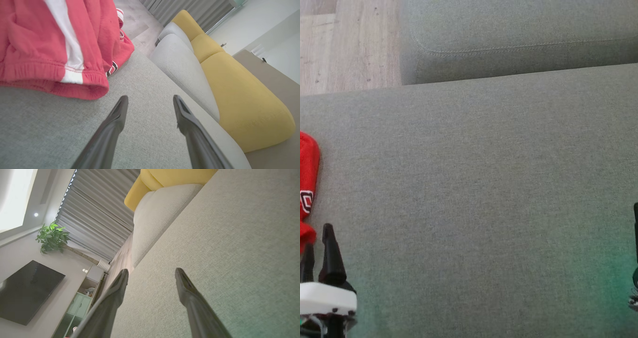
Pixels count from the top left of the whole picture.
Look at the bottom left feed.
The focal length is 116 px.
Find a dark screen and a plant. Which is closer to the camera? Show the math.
Dark screen: at (28, 290), depth: about 193.1 cm
Plant: at (51, 237), depth: about 276.7 cm
Comparison: 193.1 < 276.7
Closer: dark screen
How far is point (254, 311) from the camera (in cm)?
11.4
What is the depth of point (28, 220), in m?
2.725
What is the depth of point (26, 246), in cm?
252.6
